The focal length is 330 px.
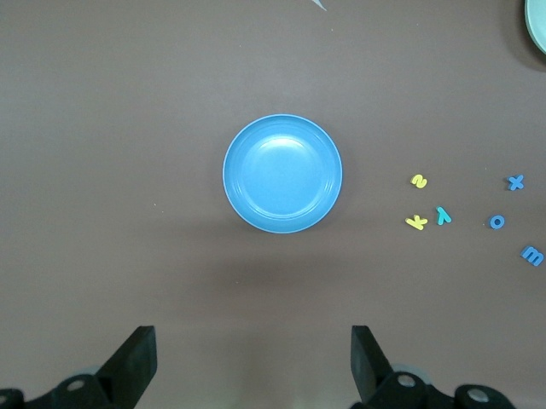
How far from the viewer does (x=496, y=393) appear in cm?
9.4

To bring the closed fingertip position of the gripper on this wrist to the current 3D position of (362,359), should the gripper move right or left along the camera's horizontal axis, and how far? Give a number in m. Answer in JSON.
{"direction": "right", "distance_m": 0.045}

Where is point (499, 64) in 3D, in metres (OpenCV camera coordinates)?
(0.368, -0.237, 0.539)

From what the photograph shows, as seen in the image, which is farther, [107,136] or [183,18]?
[107,136]

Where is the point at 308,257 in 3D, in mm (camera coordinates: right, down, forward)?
(59, 89, 598)

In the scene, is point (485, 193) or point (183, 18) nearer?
point (183, 18)

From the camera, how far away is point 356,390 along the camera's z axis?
0.646 m

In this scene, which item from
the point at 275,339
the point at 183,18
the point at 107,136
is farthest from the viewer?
the point at 275,339

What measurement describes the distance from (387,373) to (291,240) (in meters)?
0.479

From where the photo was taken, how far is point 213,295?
61.1 centimetres

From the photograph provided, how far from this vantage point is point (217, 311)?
0.617 metres

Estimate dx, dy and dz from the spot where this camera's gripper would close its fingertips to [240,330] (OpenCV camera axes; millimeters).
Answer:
(-57, 169, 459)

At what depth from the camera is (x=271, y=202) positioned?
0.570m

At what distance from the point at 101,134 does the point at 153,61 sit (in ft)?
0.494

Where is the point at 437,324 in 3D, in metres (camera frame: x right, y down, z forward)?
(0.306, 0.220, 0.622)

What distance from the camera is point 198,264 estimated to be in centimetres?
60.0

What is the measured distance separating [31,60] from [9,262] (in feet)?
1.172

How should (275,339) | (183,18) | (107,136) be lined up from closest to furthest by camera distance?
(183,18) → (107,136) → (275,339)

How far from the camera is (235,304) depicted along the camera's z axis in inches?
24.19

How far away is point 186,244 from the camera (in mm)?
594

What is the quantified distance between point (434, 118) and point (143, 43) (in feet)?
1.629

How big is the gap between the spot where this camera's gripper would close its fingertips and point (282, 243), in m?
0.429

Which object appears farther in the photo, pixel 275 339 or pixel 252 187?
pixel 275 339

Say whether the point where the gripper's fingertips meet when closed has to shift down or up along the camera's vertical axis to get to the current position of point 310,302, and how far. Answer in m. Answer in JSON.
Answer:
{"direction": "down", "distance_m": 0.112}

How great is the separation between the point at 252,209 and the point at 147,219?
18.9 centimetres

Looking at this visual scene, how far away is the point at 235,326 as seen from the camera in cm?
62.2

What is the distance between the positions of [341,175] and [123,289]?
0.446m
